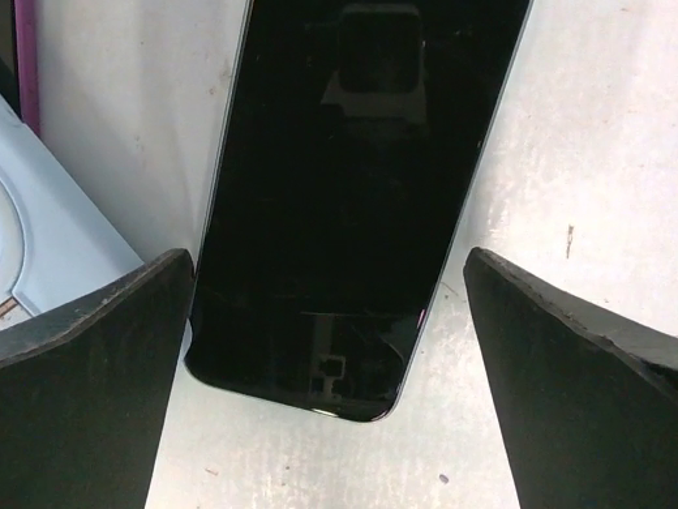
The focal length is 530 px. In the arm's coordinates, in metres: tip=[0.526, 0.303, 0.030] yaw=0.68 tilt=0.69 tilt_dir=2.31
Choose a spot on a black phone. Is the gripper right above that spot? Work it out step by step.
Black phone: pixel (385, 18)
Where the gripper would land: (333, 245)
Offset right in the picture ≈ 0.014 m
Offset up in the picture ≈ 0.063 m
Picture right, in the arm's axes = (cos(yaw), sin(yaw)) = (cos(0.68), sin(0.68)) = (0.778, 0.629)
Picture up, in the arm's axes = (-sin(yaw), cos(yaw)) = (-0.629, 0.778)
Move = offset right × picture right + offset up × picture up = 0.014 × (0.778, 0.629) + 0.063 × (-0.629, 0.778) = (-0.029, 0.058) m
New position = tip + move = (0.526, 0.303) + (-0.029, 0.058) = (0.497, 0.361) m
Distance to move = √((-0.029)² + 0.058²) = 0.065 m
Lined up (within 0.02 m)? 0.065 ≥ 0.02, so no
